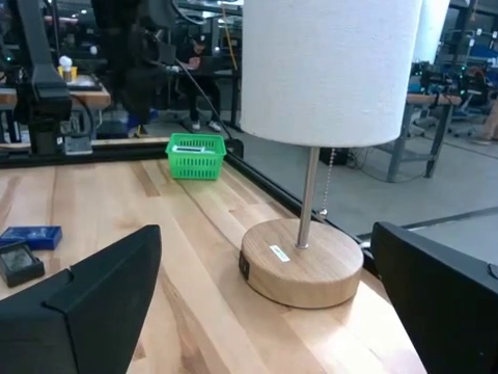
the lamp side relative to gripper (left/right) = right
the blue box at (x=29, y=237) left-right offset relative to the gripper (inches) = left by 10.3
the lamp distance along gripper axis (inches) = 9.0
